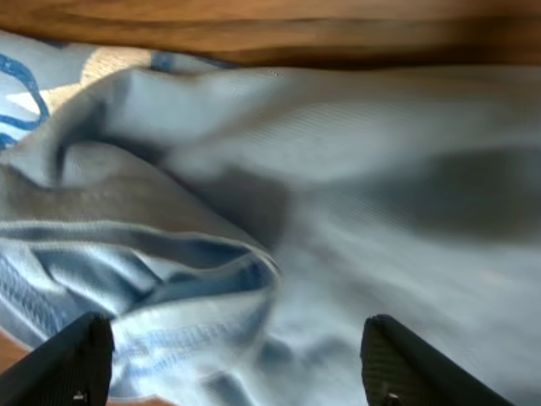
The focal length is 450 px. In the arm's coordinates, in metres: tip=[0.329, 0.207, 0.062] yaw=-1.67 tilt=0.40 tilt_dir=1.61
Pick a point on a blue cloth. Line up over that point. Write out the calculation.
Blue cloth: pixel (244, 208)
Going straight down, the gripper lands at: (302, 211)
Offset right in the picture: about -0.018 m
Offset up in the picture: about -0.002 m
Picture right, in the arm's axes = (cos(yaw), sin(yaw)) = (cos(-1.67), sin(-1.67)) = (-0.099, -0.995)
Picture up, in the arm's axes = (-sin(yaw), cos(yaw)) = (0.995, -0.099)
Move = offset right * picture right + offset up * picture up = -0.018 * (-0.099, -0.995) + (-0.002) * (0.995, -0.099) = (0.000, 0.018) m
Target = tip + move = (0.329, 0.207) + (0.000, 0.018) = (0.329, 0.225) m
Distance to move = sqrt(0.000^2 + 0.018^2) = 0.018 m
Lined up to begin with (within 0.02 m)? 0.018 < 0.02, so yes
